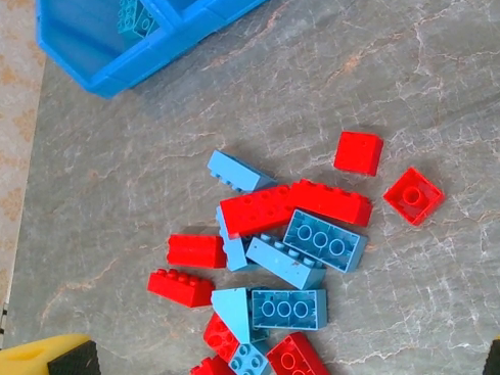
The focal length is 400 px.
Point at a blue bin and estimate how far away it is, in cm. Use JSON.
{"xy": [77, 11], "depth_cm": 49.8}
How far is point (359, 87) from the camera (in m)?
0.357
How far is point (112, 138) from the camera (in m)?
0.528
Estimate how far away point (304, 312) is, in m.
0.339
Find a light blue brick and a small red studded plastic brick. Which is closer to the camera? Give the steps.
Light blue brick: pixel (318, 238), depth ~ 33.6 cm
Small red studded plastic brick: pixel (413, 195), depth ~ 30.2 cm
Compare the depths: 30.2 < 33.6
Answer: small red studded plastic brick
